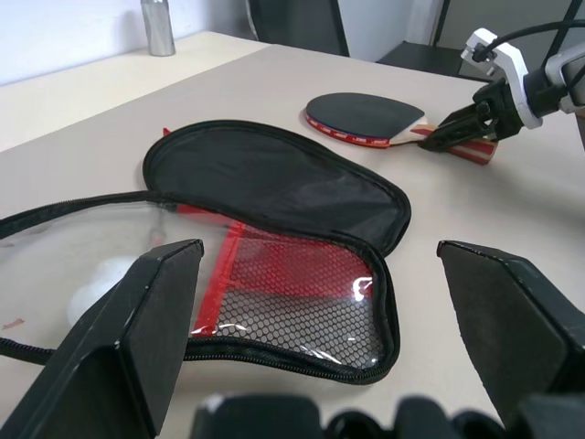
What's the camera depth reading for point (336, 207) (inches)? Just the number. 12.4
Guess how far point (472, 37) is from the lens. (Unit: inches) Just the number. 14.1
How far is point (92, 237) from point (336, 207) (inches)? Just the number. 7.7
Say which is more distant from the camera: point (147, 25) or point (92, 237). point (147, 25)
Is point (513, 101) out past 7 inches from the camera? Yep
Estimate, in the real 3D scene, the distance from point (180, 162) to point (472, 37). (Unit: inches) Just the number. 12.5
